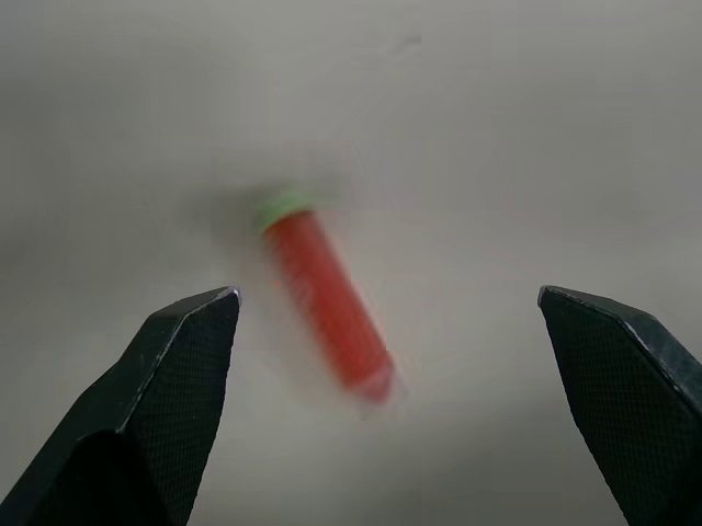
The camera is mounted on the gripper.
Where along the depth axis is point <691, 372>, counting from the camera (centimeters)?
6.2 centimeters or so.
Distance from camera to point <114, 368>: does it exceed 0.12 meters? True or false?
False.
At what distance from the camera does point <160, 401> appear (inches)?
The camera is 2.5 inches from point <160, 401>.
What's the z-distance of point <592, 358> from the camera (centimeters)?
Maybe 8.0 centimeters.
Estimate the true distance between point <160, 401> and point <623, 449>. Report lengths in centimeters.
7.4 centimeters or so.
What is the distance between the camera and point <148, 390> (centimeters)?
Approximately 6.1 centimeters.
